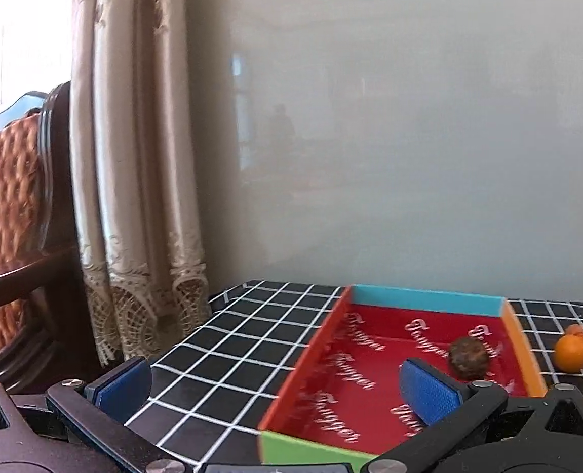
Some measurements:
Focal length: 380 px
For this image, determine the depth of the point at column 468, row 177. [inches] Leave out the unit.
20
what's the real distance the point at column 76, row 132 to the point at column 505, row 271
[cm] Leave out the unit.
69
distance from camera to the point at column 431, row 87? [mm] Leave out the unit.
496
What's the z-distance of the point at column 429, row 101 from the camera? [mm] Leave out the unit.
501
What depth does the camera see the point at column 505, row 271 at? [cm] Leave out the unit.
50
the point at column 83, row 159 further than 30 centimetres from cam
yep
